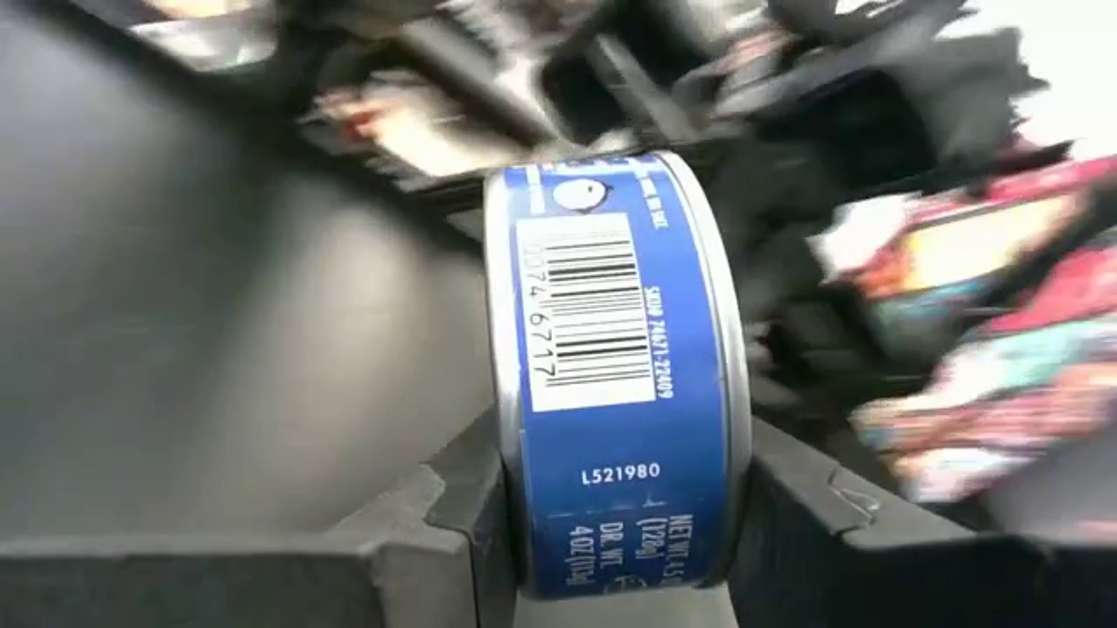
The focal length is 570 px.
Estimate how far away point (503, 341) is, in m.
0.079
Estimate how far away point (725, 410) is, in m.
0.078
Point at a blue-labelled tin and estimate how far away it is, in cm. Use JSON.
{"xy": [618, 342], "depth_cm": 7.9}
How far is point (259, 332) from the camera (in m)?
0.264
